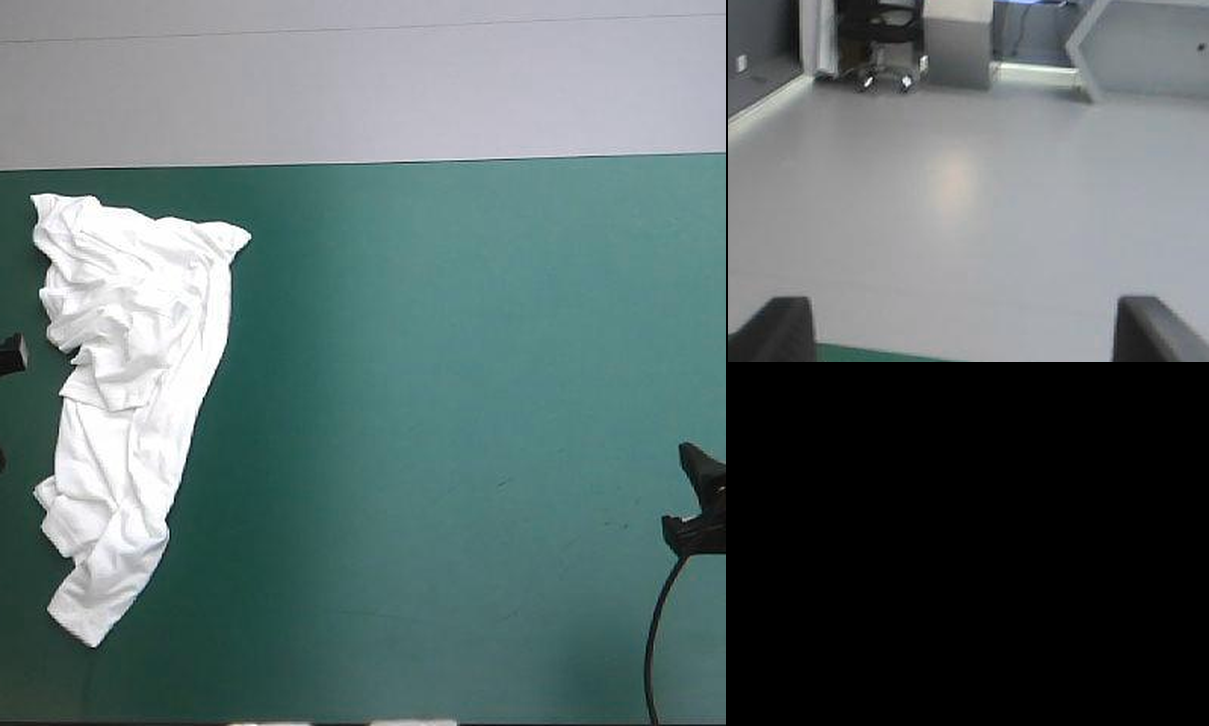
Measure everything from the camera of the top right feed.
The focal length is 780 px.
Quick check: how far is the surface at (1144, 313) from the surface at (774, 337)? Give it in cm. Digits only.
5.0
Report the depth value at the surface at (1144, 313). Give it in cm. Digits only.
11.0
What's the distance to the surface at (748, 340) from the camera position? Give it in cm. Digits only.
10.1
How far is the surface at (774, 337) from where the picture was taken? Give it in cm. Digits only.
10.1
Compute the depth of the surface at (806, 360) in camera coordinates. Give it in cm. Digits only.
11.3
